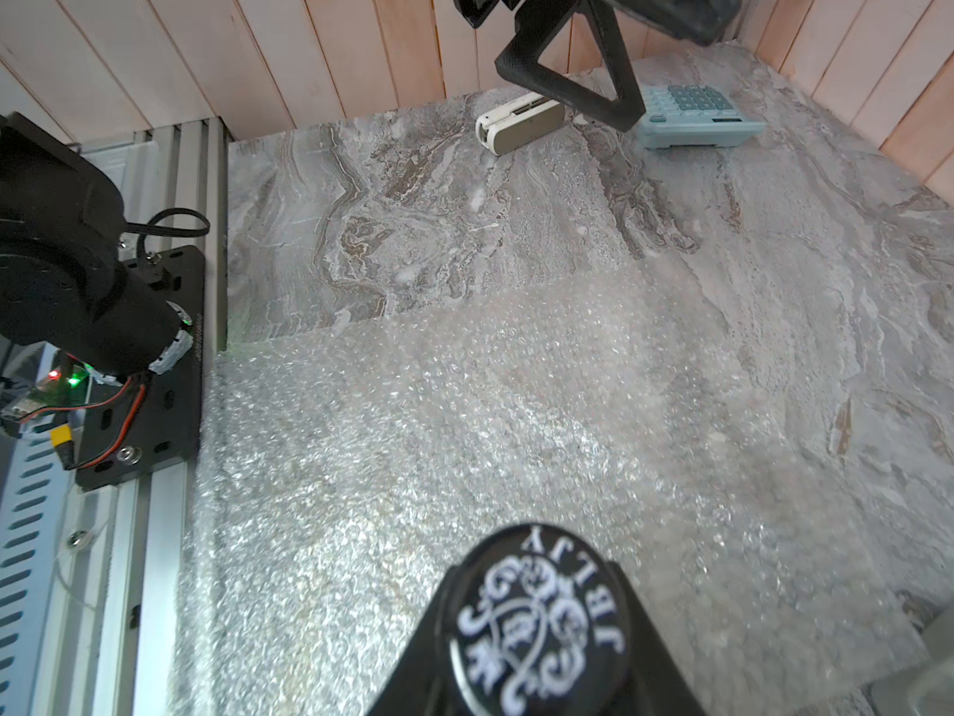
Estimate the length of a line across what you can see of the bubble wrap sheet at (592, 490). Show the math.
Real size ≈ 43.6 cm
Endpoints: (195, 490), (840, 490)
Size in pixels = 840 - 195 = 645 px
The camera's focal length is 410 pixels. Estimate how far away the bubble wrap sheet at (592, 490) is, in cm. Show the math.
Depth = focal length · real size / size in pixels = 410 · 43.6 / 645 = 27.7 cm
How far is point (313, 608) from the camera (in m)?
0.239
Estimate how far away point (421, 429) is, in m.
0.295
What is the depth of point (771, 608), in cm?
24.1
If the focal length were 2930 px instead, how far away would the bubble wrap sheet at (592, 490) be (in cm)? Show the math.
Depth = focal length · real size / size in pixels = 2930 · 43.6 / 645 = 198.1 cm
